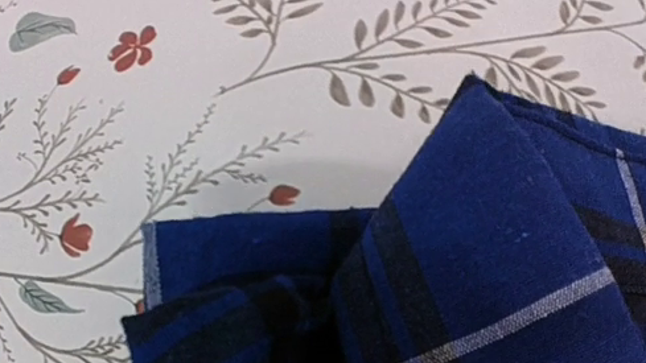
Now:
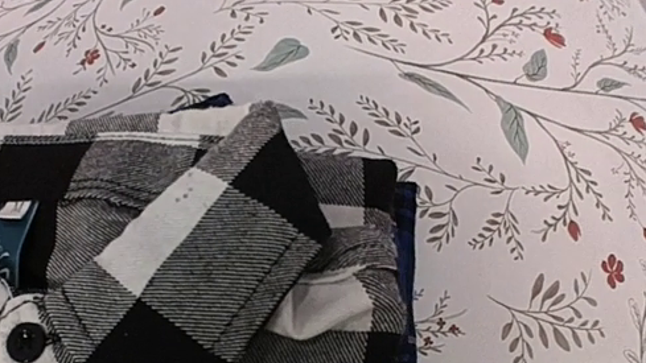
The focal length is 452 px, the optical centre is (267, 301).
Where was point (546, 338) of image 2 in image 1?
out of view
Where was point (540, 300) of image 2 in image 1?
out of view
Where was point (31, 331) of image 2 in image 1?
out of view
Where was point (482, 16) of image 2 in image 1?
out of view
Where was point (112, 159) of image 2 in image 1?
out of view
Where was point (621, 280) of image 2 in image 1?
out of view
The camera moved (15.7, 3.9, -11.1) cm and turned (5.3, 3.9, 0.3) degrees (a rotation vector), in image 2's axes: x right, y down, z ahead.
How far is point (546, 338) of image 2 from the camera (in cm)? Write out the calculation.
Match in image 1: out of view, so can't triangulate
Depth by eye ≈ 18.4 cm
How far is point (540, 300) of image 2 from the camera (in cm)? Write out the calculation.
Match in image 1: out of view, so can't triangulate
Depth by eye ≈ 18.7 cm
